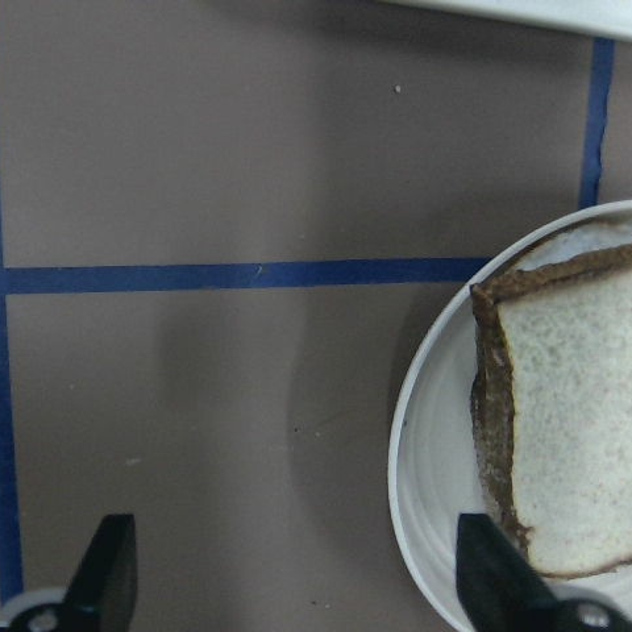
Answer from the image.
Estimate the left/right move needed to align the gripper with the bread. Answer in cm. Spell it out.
Right: ten centimetres.
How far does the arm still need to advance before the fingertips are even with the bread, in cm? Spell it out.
Five centimetres.
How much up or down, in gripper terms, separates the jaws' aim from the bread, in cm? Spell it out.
Up: three centimetres.
